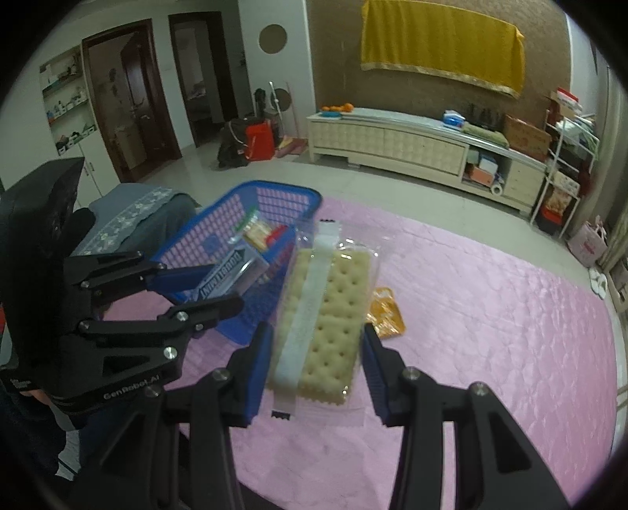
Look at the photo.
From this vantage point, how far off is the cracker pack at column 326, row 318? 111 mm
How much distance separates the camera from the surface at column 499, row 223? 1126 mm
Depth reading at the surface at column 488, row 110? 1053 mm
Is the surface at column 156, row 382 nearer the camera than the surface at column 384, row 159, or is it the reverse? The surface at column 156, row 382
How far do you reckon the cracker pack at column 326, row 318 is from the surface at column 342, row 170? 1658 mm
